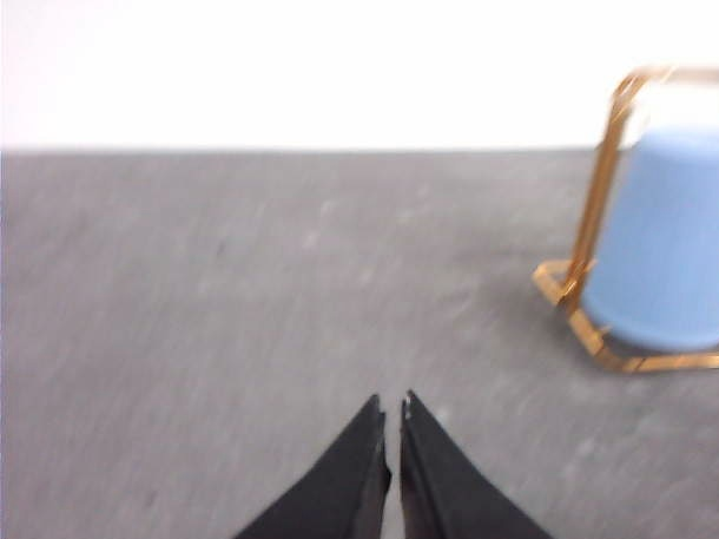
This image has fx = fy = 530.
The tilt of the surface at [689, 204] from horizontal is 79°.
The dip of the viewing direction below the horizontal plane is 30°.
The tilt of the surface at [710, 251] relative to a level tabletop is 80°.
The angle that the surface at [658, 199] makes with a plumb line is 7°.
